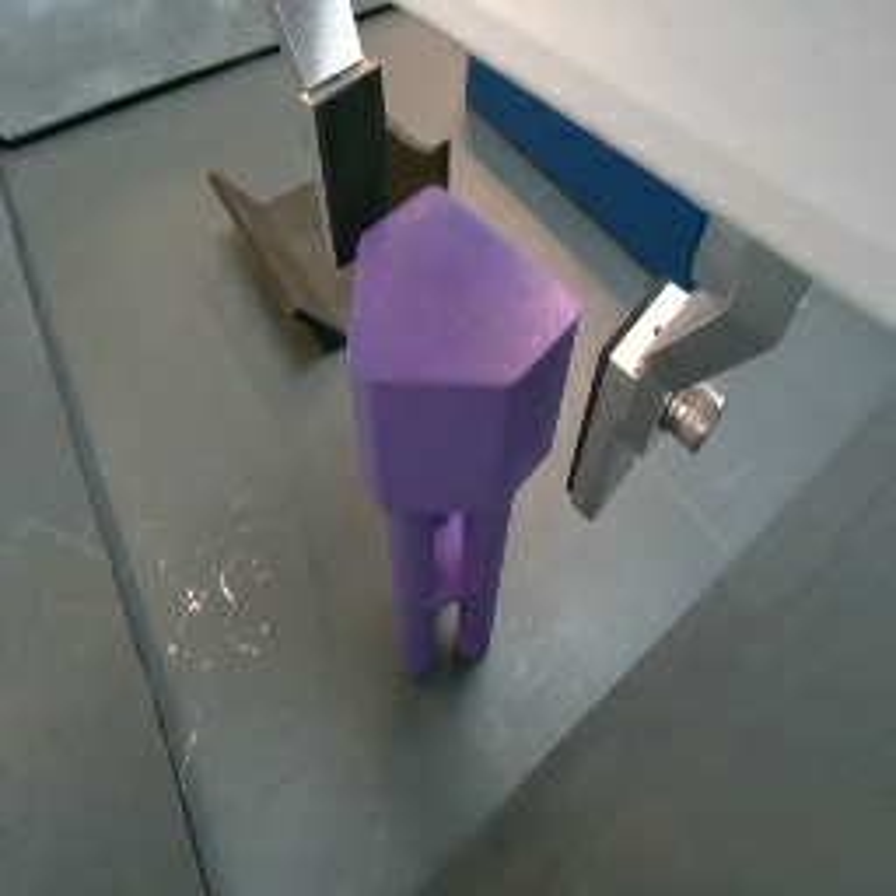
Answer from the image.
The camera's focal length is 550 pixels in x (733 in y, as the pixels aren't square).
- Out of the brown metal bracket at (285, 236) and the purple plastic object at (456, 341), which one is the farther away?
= brown metal bracket
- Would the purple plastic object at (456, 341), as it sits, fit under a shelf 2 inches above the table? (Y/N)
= N
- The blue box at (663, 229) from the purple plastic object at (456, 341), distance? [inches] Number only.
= 10.7
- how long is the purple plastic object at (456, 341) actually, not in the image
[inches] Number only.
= 5.8
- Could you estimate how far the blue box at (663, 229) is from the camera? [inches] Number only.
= 13.5
